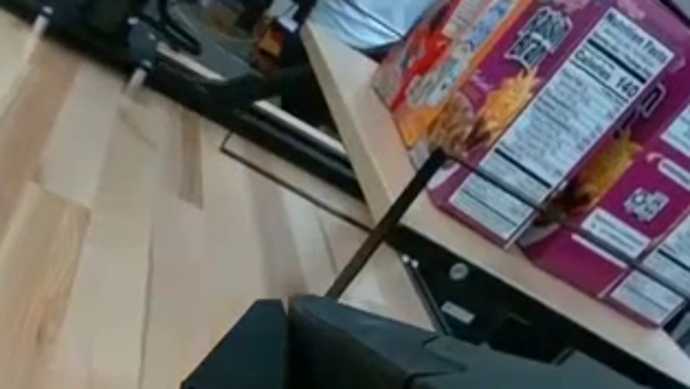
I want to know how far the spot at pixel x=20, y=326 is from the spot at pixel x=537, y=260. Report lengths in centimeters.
26.0 cm.
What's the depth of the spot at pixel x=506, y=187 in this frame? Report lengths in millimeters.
364 mm.
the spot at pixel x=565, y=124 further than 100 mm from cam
Yes.
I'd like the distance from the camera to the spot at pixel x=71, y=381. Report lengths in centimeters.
30.0 cm.
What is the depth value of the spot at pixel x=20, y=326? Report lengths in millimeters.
306 mm.
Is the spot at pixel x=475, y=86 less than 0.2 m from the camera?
No.
